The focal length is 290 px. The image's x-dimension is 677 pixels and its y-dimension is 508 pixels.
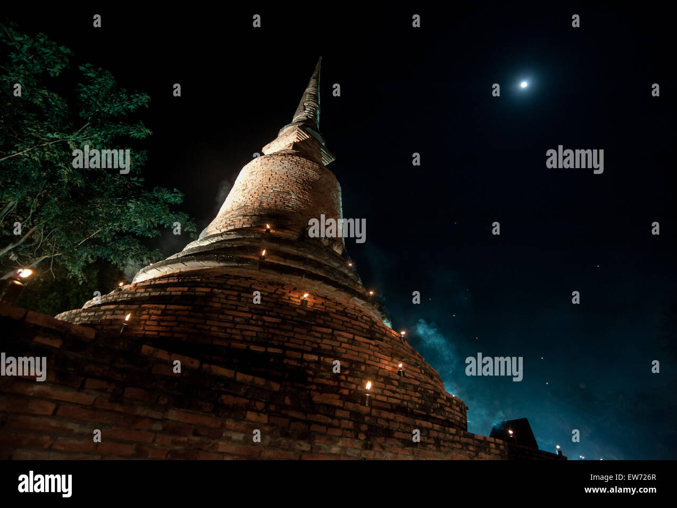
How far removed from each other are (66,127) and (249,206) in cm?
489

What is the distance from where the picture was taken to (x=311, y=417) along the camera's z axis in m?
2.90

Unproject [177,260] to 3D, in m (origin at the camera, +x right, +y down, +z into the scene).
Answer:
(-3.05, 0.13, 5.56)

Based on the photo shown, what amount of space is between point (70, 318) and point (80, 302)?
421 inches

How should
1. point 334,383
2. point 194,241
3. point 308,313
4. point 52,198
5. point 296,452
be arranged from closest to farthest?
1. point 296,452
2. point 334,383
3. point 308,313
4. point 194,241
5. point 52,198

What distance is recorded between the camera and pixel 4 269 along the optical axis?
8.78 meters

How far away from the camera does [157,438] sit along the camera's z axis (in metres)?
2.24

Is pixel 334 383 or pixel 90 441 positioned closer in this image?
pixel 90 441

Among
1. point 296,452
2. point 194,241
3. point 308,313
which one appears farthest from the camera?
point 194,241

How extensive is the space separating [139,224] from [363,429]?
31.9 ft

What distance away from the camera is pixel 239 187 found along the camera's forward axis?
7861 mm

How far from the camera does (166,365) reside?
2.49 m

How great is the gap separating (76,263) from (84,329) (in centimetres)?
953

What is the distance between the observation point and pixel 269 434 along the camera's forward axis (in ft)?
8.57

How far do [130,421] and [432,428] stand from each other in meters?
3.34

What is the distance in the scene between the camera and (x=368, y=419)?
3.25 meters

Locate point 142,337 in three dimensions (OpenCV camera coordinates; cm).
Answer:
(-246, 105, 368)

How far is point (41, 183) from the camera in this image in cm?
719

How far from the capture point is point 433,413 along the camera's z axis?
4.22 metres

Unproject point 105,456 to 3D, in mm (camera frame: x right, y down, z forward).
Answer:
(-1635, 1418, 2054)

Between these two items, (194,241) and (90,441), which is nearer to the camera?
(90,441)

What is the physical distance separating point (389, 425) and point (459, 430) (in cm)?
146

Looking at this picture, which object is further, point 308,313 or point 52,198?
point 52,198
